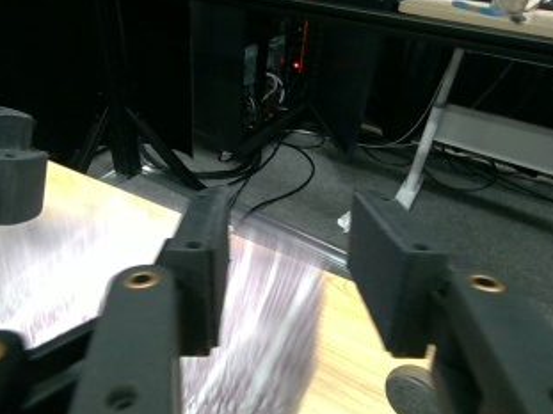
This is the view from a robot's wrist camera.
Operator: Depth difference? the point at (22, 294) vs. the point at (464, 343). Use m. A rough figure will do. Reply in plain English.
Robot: Depth difference is 0.3m.
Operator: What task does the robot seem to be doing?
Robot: It seems to be moving or handling a pale, streaky sheet of cloth or plastic on a table.
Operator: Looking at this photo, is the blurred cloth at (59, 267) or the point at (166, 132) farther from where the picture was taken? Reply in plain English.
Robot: The point at (166, 132) is further away.
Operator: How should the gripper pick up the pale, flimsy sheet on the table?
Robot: Pinch a fold or edge gently and lift slowly so it doesn't slip or tear.
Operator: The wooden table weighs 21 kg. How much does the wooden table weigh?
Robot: 21 kg
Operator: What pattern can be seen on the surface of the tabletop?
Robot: It has a light, yellowish wood-grain pattern.
